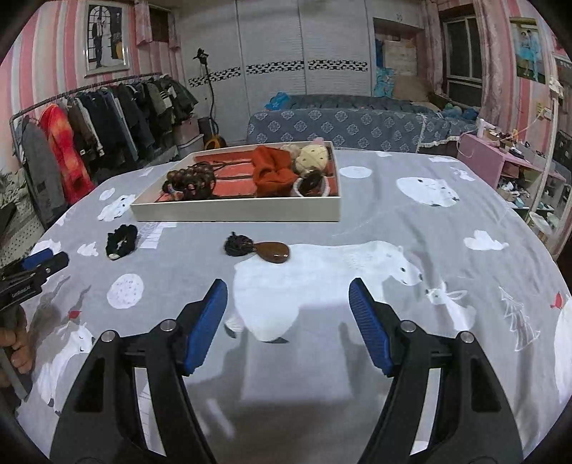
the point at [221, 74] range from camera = 276.5cm
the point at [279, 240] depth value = 25.0cm
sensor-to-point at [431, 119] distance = 123.6cm
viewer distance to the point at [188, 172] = 36.3cm
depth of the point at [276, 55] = 257.5cm
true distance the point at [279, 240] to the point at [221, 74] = 364.6cm
